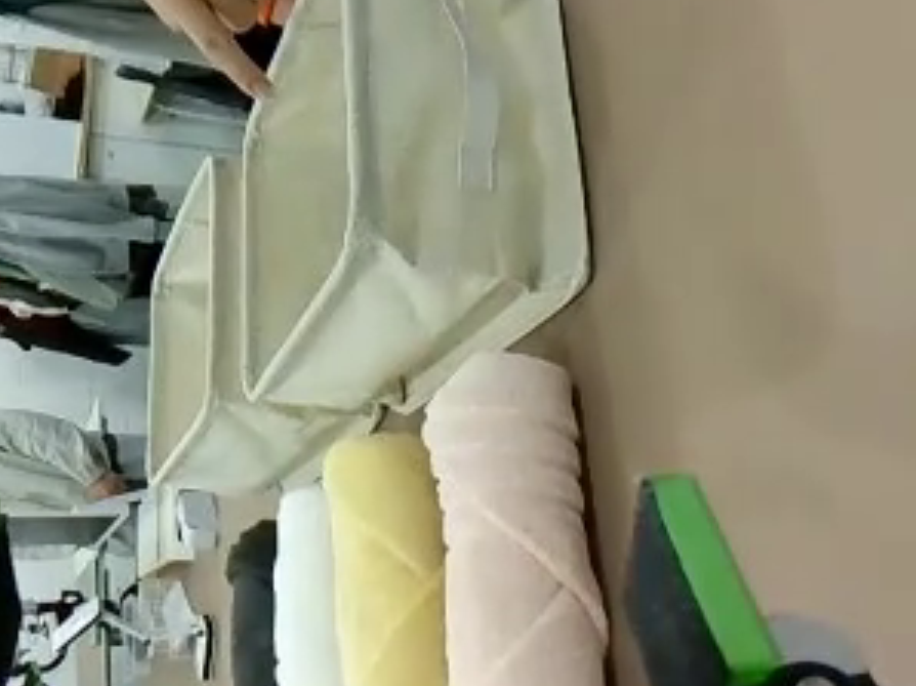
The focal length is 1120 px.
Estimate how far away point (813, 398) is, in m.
0.397
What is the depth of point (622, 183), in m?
0.544
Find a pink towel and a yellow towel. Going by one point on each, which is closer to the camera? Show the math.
Pink towel: at (527, 610), depth ≈ 48.9 cm
Yellow towel: at (388, 558), depth ≈ 64.6 cm
Depths: 48.9 < 64.6
Answer: pink towel
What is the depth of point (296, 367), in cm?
66.0
